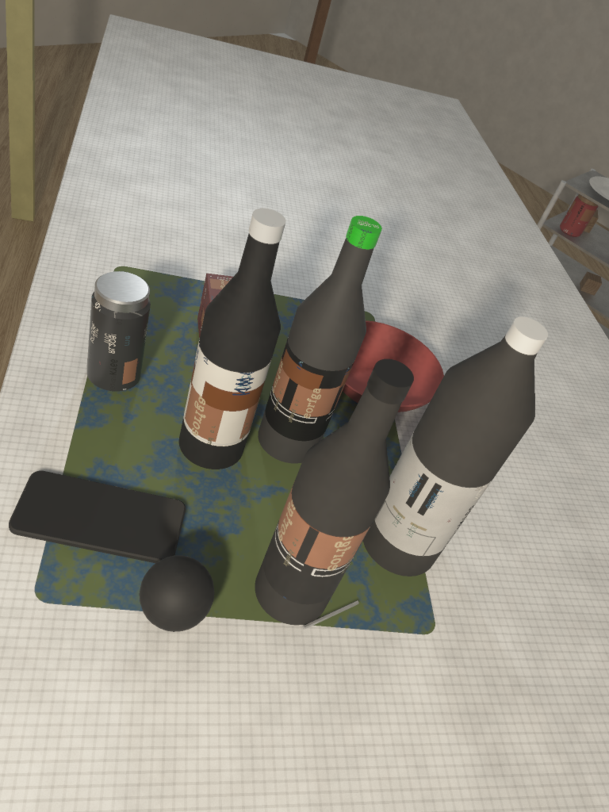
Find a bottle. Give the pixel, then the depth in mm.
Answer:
[332,503], 551 mm

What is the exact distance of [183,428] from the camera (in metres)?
0.78

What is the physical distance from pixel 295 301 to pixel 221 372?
397 mm

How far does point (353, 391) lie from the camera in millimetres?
874

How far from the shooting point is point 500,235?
140.6 centimetres

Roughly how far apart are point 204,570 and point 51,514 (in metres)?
0.17

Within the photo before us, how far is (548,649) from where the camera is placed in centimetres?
73.5

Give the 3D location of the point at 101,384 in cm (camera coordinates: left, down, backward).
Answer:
(23.8, -2.5, -81.9)

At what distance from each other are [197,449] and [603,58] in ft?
12.02

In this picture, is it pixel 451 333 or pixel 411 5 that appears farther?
pixel 411 5

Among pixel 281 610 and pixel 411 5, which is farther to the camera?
pixel 411 5

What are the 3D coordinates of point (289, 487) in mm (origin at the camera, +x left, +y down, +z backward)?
(17, 93, -799)

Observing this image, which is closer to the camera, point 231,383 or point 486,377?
point 486,377

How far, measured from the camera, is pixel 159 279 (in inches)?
39.77

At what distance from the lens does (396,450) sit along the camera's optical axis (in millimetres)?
888

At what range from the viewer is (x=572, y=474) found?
94.4 cm

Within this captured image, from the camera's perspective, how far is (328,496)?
550 millimetres

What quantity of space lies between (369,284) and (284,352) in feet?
1.44
